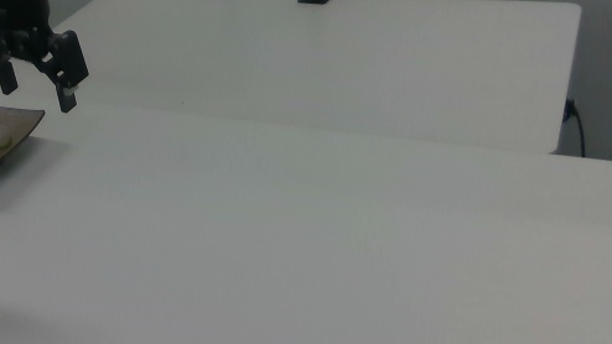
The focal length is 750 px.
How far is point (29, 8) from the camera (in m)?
0.810
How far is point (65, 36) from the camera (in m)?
0.829
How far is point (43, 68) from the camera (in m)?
0.852
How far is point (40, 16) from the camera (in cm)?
82.6
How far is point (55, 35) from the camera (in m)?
0.836
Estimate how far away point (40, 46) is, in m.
0.842
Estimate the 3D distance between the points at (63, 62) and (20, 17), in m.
0.066
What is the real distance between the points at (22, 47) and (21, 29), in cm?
3.1
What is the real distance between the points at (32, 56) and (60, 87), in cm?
4.6
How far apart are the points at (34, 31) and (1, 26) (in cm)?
3.6
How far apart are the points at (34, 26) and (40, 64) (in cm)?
4.7
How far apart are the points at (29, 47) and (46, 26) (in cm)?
3.2
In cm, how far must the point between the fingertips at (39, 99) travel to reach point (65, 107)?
5.1
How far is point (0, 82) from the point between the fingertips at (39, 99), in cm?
5.2
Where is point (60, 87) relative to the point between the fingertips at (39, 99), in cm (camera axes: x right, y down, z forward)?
3.7, -1.0, -5.4
